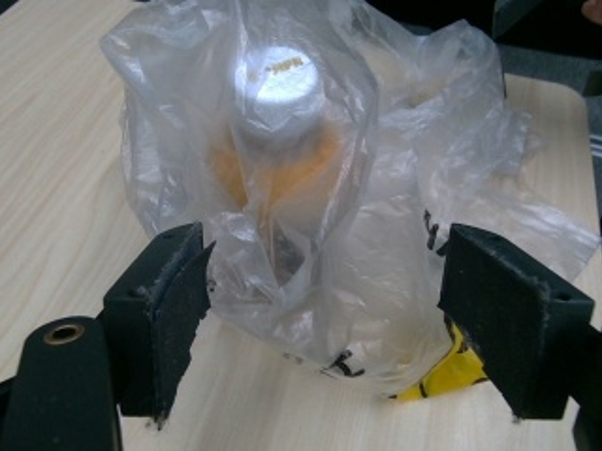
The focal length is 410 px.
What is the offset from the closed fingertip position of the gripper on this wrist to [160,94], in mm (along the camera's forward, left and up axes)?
(25, 55, 51)

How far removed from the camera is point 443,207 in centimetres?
29.6

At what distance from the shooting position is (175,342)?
0.079 m

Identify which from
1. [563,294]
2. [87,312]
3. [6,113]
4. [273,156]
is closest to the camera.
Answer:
[563,294]

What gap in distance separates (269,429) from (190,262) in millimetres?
172

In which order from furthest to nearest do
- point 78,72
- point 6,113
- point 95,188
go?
point 78,72
point 6,113
point 95,188

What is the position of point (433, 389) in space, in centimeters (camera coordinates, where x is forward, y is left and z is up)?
(22.9, -7.4, -9.2)

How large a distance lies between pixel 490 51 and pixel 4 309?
1.288ft

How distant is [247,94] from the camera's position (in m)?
0.129

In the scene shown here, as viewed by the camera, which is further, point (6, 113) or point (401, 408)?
point (6, 113)

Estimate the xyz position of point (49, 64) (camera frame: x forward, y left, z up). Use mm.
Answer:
(389, 247, 158)

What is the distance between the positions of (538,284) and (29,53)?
489mm

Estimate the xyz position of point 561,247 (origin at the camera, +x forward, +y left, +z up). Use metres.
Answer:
(0.284, -0.179, -0.015)

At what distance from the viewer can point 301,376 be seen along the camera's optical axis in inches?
9.41

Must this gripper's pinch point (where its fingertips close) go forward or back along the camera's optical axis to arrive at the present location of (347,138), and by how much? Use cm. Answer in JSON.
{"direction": "forward", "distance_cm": 2.5}

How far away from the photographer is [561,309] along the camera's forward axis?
69mm

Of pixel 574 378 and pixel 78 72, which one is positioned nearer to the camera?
pixel 574 378

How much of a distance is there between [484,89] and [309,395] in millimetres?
242

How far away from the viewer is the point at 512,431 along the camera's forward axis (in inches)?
8.96

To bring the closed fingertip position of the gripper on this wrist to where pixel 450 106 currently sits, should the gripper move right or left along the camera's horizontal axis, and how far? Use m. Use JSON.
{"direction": "right", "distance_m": 0.100}

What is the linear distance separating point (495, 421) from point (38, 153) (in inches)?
14.95

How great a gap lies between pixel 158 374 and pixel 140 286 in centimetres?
1.6

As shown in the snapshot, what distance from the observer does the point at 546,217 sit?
0.979ft

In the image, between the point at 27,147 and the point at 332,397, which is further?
the point at 27,147

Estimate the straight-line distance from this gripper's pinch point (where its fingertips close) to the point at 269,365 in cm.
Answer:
15.2

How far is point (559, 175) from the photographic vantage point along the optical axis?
0.333 metres

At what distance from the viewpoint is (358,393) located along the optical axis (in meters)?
0.235
